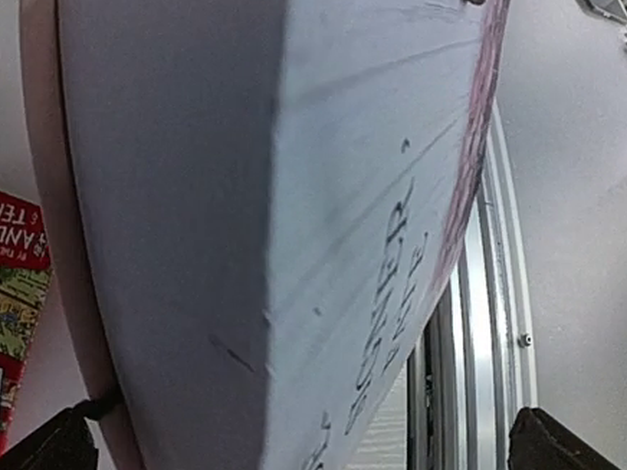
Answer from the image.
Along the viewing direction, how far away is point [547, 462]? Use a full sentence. Measured from the camera, point [547, 462] is 8.0 cm away.
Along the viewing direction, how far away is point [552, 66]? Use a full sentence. Measured from the camera, point [552, 66] is 54.6 cm away.
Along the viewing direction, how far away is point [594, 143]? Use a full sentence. Measured from the camera, point [594, 143] is 53.3 cm away.
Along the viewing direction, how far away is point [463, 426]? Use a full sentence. Measured from the camera, point [463, 426] is 33.1 cm away.
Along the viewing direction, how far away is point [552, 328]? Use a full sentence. Measured from the camera, point [552, 328] is 40.1 cm away.
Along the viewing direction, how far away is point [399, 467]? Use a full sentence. Measured from the camera, point [399, 467] is 31.2 cm away.
